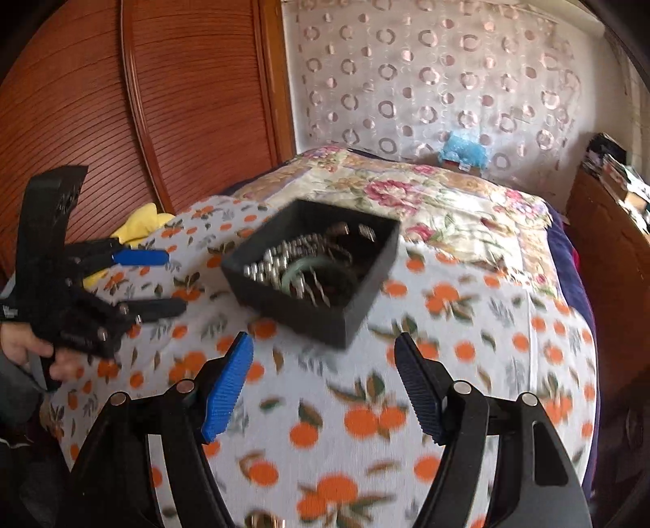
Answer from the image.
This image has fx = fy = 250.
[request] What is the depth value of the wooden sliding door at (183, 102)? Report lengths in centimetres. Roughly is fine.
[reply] The camera is 69 cm from the wooden sliding door at (183, 102).
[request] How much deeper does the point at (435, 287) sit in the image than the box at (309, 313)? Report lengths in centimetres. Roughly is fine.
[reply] Looks like 6 cm.
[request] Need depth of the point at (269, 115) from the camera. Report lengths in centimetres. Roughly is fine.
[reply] 111 cm, roughly.
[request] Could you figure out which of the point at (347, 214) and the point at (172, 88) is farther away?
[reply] That's the point at (172, 88).
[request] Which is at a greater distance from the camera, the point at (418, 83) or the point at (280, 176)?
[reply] The point at (418, 83) is the farther one.
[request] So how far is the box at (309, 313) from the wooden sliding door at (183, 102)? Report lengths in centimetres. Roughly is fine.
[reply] They're about 102 cm apart.
